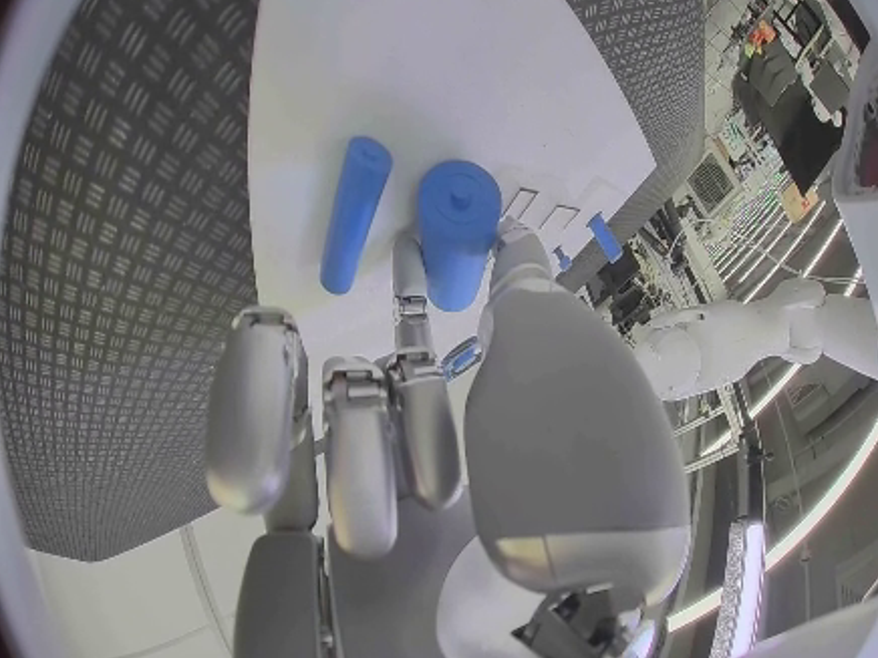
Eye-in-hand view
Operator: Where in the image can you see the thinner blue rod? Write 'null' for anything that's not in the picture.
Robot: column 355, row 210
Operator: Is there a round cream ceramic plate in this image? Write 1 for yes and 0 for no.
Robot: 0
